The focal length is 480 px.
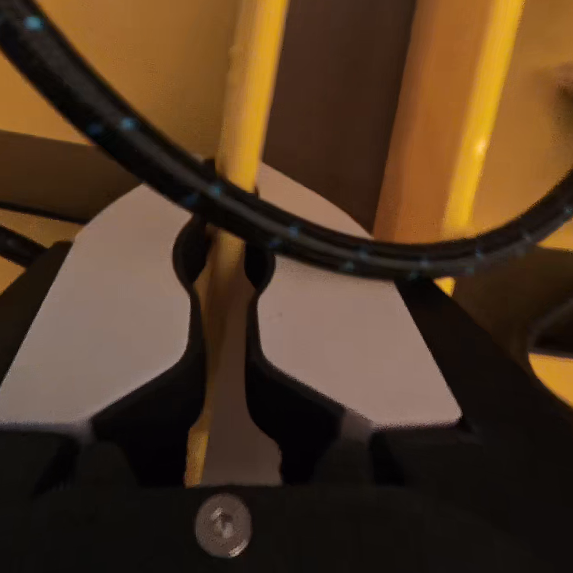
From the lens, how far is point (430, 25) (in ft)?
0.430

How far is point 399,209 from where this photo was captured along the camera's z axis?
0.148 meters

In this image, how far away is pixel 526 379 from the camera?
0.257 feet

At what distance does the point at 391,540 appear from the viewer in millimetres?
57

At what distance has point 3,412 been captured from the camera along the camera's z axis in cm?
6.6

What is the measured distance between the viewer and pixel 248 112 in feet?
0.306

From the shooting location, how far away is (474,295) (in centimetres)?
15.3

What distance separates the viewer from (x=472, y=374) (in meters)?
0.078
